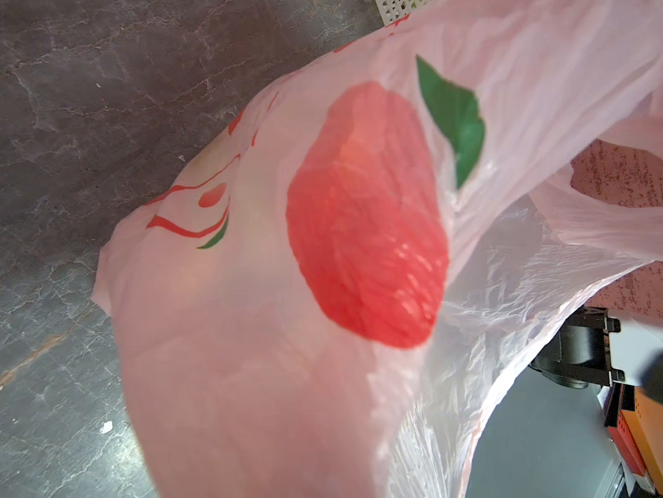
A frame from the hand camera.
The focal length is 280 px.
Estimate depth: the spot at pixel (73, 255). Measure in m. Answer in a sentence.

The distance between the lens and the spot at pixel (73, 255) is 0.206 meters.

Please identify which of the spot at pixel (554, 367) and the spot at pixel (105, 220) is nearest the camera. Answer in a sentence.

For the spot at pixel (554, 367) versus the spot at pixel (105, 220), closer to the camera is the spot at pixel (105, 220).

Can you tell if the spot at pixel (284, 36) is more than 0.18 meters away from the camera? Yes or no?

yes

